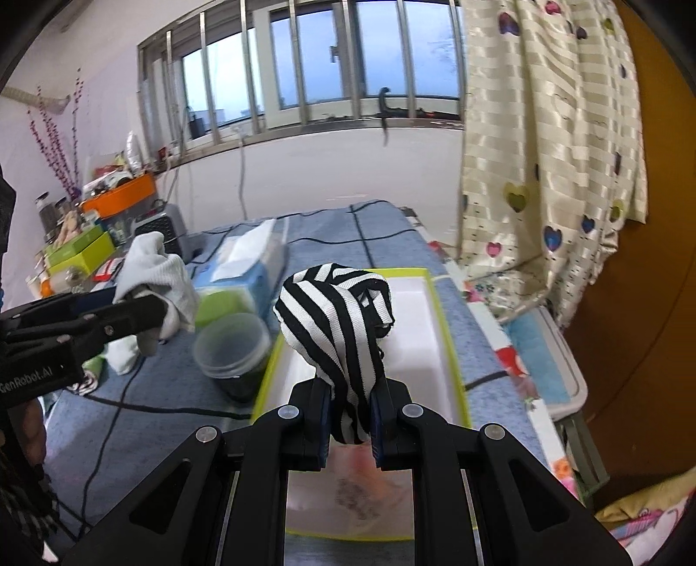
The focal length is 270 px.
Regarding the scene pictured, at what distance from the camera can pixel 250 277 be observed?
28.4cm

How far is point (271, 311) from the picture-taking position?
32.4 centimetres

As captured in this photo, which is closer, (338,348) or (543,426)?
(338,348)

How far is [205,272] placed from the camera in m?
0.287

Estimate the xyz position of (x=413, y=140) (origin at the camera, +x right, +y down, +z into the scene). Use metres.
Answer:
(0.171, -0.379, 0.580)

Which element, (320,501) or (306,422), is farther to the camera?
(320,501)

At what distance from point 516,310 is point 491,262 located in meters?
0.142

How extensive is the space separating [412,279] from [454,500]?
290 millimetres

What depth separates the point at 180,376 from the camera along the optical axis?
0.243m

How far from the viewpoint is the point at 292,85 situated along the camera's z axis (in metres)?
0.591

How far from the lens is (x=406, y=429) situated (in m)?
0.073

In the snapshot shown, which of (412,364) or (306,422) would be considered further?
(412,364)

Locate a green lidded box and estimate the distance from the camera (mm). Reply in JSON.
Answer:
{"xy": [224, 300], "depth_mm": 256}

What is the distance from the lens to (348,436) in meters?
0.100

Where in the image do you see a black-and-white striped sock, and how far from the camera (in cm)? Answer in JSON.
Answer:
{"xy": [339, 317], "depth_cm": 10.4}

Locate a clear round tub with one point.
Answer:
(232,343)

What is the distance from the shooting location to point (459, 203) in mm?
654

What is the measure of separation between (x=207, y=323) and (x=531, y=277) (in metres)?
0.682

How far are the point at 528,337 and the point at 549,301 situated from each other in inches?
8.04

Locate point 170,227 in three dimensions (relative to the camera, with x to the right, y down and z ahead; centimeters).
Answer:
(-33.0, -12.2, 41.7)
